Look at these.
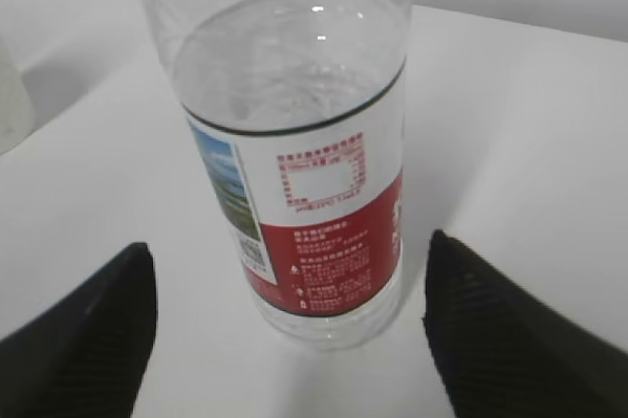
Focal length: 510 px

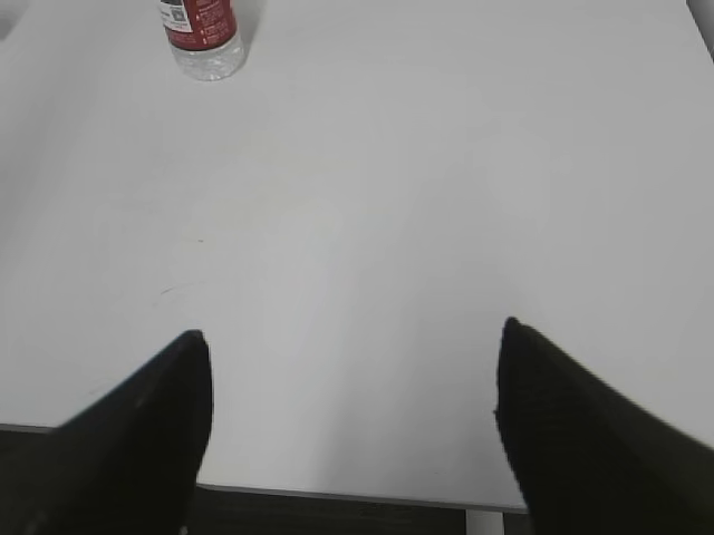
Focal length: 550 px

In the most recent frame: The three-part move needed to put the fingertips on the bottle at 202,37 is 5 inches left, 2 inches up and 16 inches forward.
